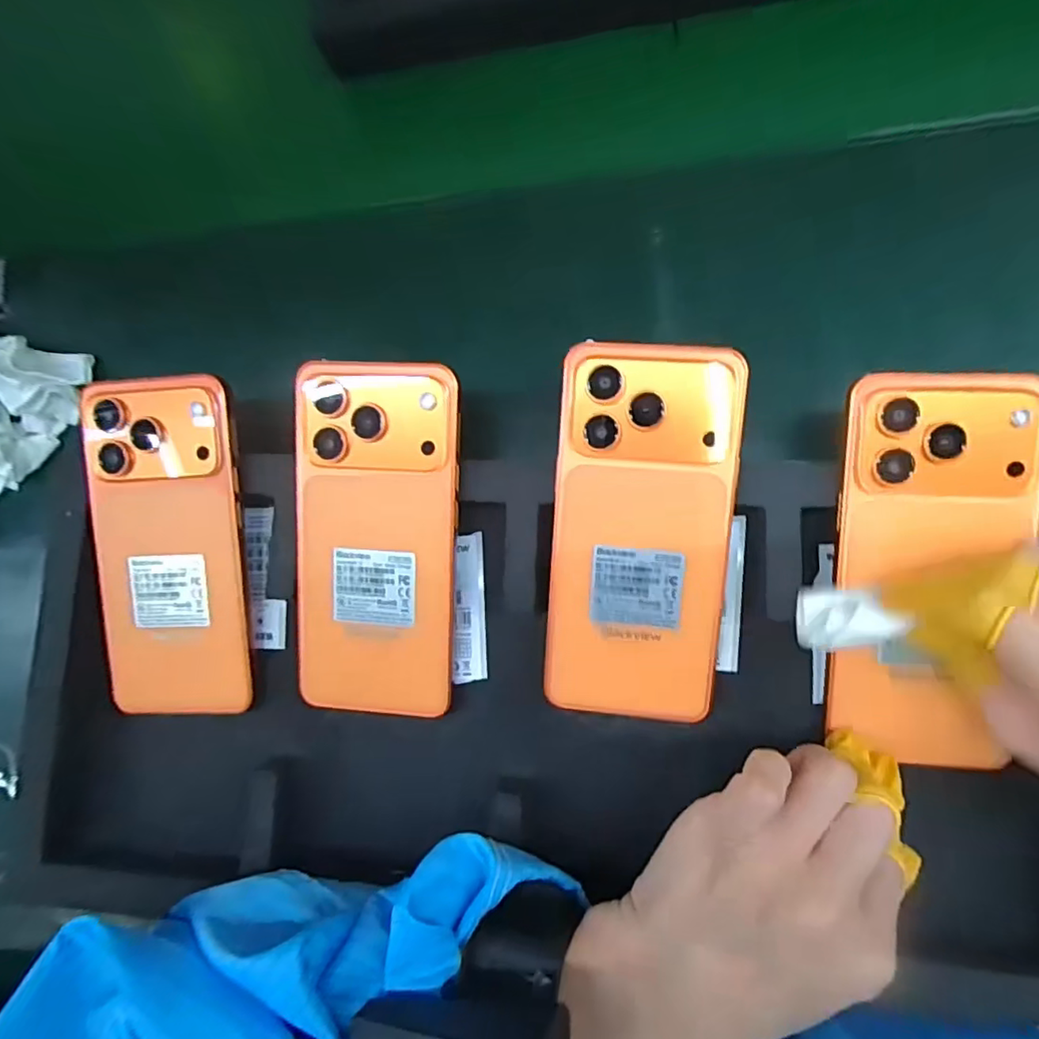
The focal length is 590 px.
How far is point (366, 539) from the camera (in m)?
0.269
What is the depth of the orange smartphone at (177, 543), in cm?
28.7
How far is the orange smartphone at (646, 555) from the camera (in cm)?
25.9
